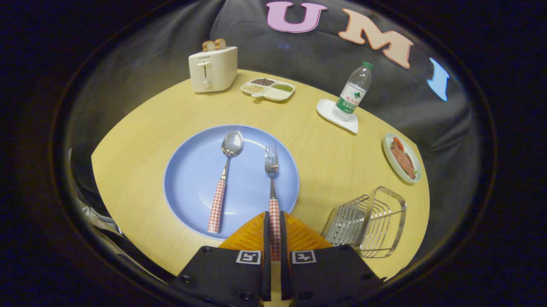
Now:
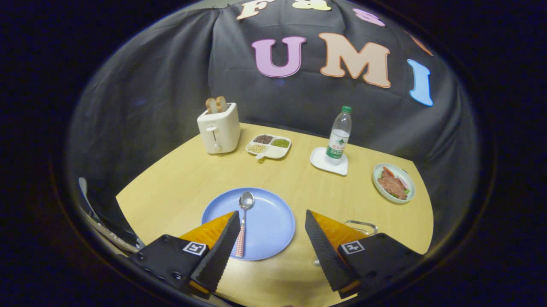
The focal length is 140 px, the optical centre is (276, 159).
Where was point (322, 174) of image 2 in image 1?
[330, 126]
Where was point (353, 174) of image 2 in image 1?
[363, 135]
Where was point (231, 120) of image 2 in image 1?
[228, 60]
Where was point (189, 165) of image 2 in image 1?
[171, 106]
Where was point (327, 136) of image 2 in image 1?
[337, 91]
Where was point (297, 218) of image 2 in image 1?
[300, 172]
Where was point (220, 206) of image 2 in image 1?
[198, 148]
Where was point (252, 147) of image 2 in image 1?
[248, 87]
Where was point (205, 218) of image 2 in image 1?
[175, 161]
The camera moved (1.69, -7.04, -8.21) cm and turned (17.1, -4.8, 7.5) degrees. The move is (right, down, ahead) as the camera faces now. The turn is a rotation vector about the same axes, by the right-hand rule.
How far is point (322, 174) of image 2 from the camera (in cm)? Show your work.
Same point in image 1: (330, 126)
Lens distortion: too large to triangulate
Estimated depth: about 43.1 cm
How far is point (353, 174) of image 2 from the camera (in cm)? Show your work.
Same point in image 1: (363, 135)
Lens distortion: too large to triangulate
Estimated depth: about 42.7 cm
